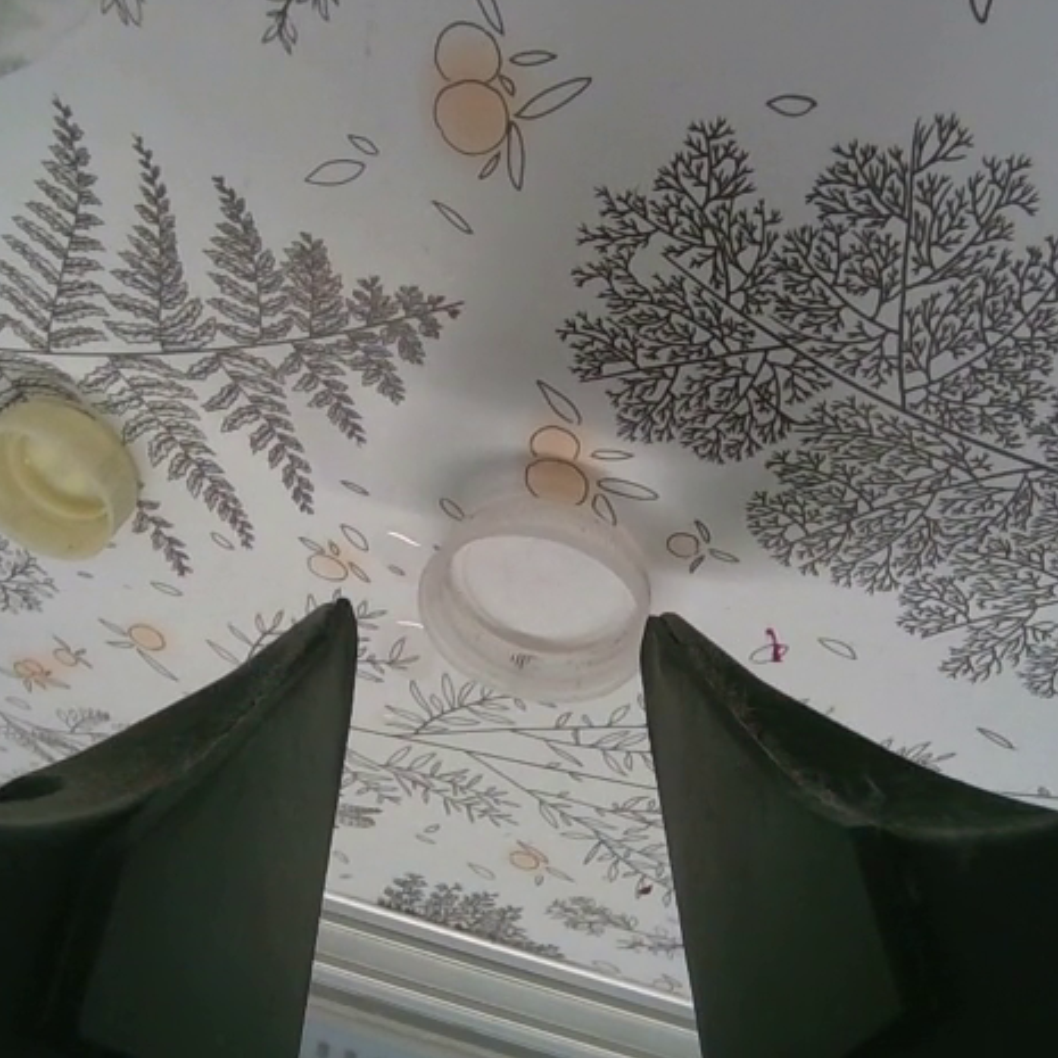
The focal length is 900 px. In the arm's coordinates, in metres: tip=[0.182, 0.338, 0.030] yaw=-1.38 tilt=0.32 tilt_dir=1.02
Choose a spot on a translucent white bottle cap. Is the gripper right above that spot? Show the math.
Translucent white bottle cap: pixel (533, 594)
Spot straight below the gripper: (523, 553)
Gap right in the picture ~ 0.002 m
Gap up in the picture ~ -0.010 m
Picture right, in the arm's axes = (cos(yaw), sin(yaw)) = (cos(-1.38), sin(-1.38)) = (0.190, -0.982)
Picture up, in the arm's axes = (-sin(yaw), cos(yaw)) = (0.982, 0.190)
Move = gap right * picture right + gap up * picture up = 0.002 * (0.190, -0.982) + (-0.010) * (0.982, 0.190) = (-0.009, -0.004) m
New position = tip + move = (0.182, 0.338) + (-0.009, -0.004) = (0.173, 0.334) m
Length of the move = sqrt((-0.009)**2 + (-0.004)**2) = 0.010 m
Lined up (within 0.02 m)? 0.010 < 0.02, so yes
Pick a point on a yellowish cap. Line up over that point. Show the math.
Yellowish cap: pixel (48, 472)
Spot straight below the gripper: (523, 553)
Gap right in the picture ~ -0.095 m
Gap up in the picture ~ 0.006 m
Picture right, in the arm's axes = (cos(yaw), sin(yaw)) = (cos(-1.38), sin(-1.38)) = (0.190, -0.982)
Picture up, in the arm's axes = (-sin(yaw), cos(yaw)) = (0.982, 0.190)
Move = gap right * picture right + gap up * picture up = -0.095 * (0.190, -0.982) + 0.006 * (0.982, 0.190) = (-0.012, 0.094) m
New position = tip + move = (0.182, 0.338) + (-0.012, 0.094) = (0.170, 0.432) m
Length of the move = sqrt((-0.012)**2 + 0.094**2) = 0.095 m
Already lined up (within 0.02 m)? 0.095 >= 0.02, so no
